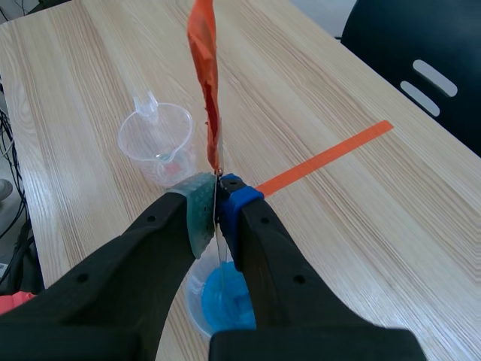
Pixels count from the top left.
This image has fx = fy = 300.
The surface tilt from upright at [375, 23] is 17 deg.
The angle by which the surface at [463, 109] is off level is 83 deg.
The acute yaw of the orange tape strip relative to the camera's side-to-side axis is 28 deg.
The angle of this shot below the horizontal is 61 deg.
